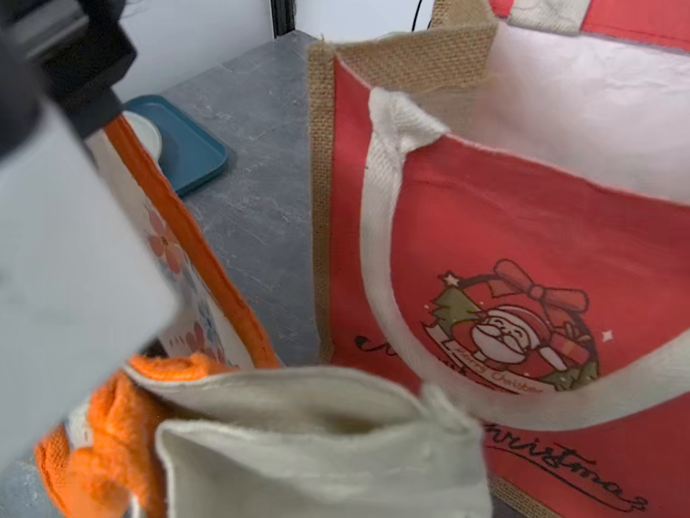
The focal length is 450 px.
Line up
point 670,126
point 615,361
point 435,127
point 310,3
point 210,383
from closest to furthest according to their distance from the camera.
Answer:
point 210,383
point 435,127
point 615,361
point 670,126
point 310,3

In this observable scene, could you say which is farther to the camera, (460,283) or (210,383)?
(460,283)

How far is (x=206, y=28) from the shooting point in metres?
0.758

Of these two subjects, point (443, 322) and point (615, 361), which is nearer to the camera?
point (615, 361)

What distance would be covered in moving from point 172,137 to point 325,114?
0.431 meters

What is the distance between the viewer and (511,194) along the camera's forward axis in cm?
19.6

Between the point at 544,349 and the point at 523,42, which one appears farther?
the point at 523,42

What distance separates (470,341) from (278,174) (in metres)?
0.339

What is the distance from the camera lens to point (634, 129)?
0.949 ft

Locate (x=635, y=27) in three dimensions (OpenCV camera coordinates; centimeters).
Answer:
(15.4, -11.4, 27.5)

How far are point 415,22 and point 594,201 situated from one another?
0.587 metres

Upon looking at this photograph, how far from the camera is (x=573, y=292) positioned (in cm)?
22.6

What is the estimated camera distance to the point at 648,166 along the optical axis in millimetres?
294

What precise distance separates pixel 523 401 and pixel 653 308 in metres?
0.064

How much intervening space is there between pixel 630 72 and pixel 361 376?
26.8 centimetres

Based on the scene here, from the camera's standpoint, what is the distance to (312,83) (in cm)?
22.2

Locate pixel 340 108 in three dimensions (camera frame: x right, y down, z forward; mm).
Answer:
(-4, -68, 229)

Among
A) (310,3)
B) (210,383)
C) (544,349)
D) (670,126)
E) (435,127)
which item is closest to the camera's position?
(210,383)

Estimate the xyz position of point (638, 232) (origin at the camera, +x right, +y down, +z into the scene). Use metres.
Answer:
(0.102, -0.008, 0.176)

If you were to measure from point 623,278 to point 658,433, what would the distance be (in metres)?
0.080

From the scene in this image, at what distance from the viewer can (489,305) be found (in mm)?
262

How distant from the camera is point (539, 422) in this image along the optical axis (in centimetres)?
21.7

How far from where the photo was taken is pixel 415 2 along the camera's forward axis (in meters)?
0.671
